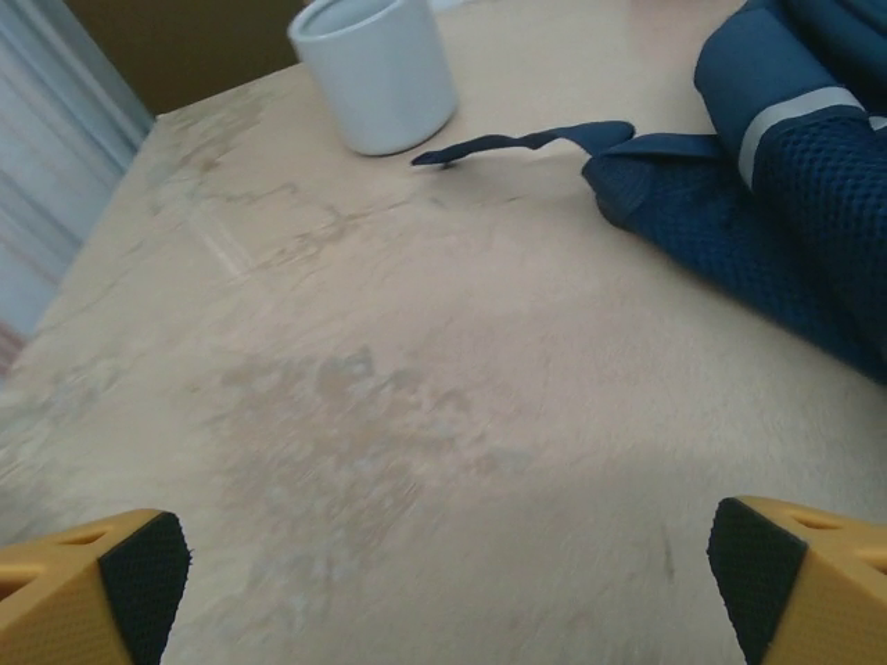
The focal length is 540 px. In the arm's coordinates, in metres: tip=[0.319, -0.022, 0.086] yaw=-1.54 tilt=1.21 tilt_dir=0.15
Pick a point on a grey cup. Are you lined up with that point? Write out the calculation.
Grey cup: at (376, 71)
Where the gripper would land if lowered straight down: (520, 626)
Gap right in the picture ≈ -0.038 m
Gap up in the picture ≈ 0.244 m
Picture right, in the arm's axes = (cos(yaw), sin(yaw)) = (cos(-1.54), sin(-1.54)) = (0.031, -1.000)
Picture up, in the arm's axes = (-sin(yaw), cos(yaw)) = (1.000, 0.031)
Move = gap right × picture right + gap up × picture up = -0.038 × (0.031, -1.000) + 0.244 × (1.000, 0.031) = (0.243, 0.046) m
New position = tip + move = (0.319, -0.022) + (0.243, 0.046) = (0.562, 0.024) m
Length of the move = √(0.243² + 0.046²) = 0.247 m
Lined up (within 0.02 m)? 0.247 ≥ 0.02, so no
